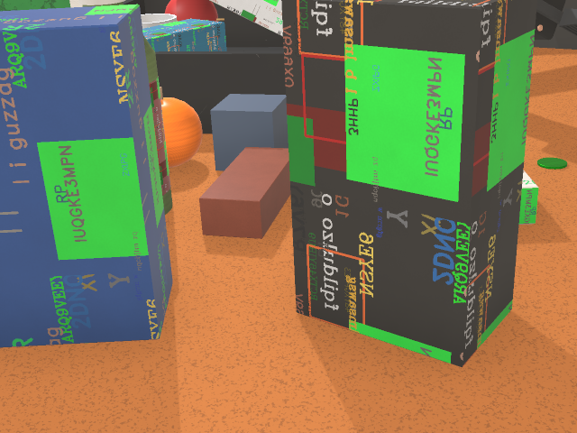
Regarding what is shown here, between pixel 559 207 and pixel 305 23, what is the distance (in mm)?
268

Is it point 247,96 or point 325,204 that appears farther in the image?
point 247,96

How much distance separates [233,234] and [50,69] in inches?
7.75

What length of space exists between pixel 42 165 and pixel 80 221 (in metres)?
0.032

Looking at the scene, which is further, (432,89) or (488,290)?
(488,290)

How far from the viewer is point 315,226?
38.4 centimetres

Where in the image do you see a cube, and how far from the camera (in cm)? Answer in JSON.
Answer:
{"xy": [248, 125], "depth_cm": 60.4}

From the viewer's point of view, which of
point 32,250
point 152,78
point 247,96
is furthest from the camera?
point 247,96

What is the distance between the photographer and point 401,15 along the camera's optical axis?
0.316 metres

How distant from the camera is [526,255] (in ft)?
1.522

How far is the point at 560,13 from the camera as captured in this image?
64.1 centimetres

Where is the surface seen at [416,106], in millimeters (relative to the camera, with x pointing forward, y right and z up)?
(327, 54, 47)

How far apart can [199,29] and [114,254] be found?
1.562ft

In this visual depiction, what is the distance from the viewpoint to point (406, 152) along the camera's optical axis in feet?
1.108

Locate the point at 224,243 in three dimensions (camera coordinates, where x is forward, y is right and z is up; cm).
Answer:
(50.0, -4.1, -1.7)

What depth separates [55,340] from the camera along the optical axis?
395mm

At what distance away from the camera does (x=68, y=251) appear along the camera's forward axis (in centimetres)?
37.4

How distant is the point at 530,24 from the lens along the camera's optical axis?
13.47 inches
